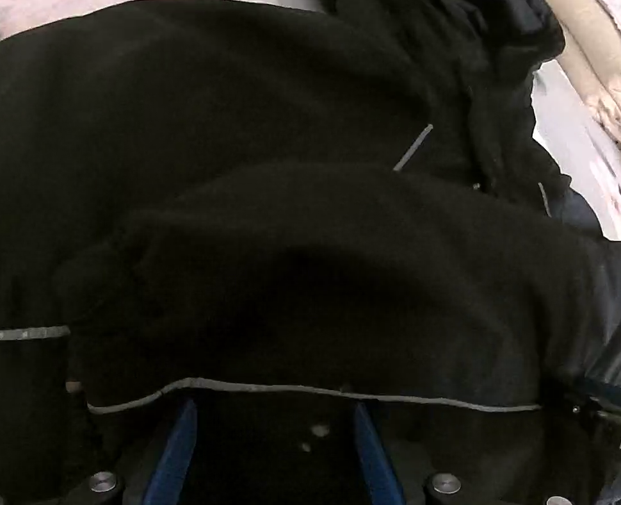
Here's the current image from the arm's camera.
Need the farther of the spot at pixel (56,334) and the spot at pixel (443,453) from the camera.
the spot at pixel (443,453)
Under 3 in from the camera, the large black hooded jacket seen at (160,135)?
no
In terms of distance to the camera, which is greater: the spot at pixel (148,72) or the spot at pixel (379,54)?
the spot at pixel (379,54)
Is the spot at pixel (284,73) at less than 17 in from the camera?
yes
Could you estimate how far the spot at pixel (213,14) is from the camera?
6.5 in
